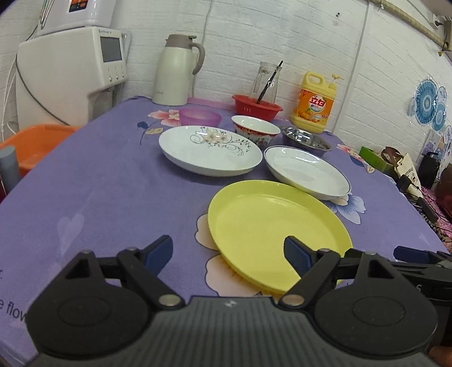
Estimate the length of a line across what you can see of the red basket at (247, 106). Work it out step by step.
Actual size ≈ 14.4 cm
Edge pixels: (235, 102), (276, 114)
Apparent size = √((276 - 235)² + (114 - 102)²) = 43 px
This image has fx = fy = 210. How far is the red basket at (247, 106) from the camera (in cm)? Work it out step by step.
Distance from the camera = focal length · actual size / apparent size = 210 · 14.4 / 43 = 70.3 cm
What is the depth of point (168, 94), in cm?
63.4
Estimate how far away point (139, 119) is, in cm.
47.8
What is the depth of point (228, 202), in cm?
25.9
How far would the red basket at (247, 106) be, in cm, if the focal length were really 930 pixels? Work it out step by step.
Distance from the camera = focal length · actual size / apparent size = 930 · 14.4 / 43 = 311.4 cm
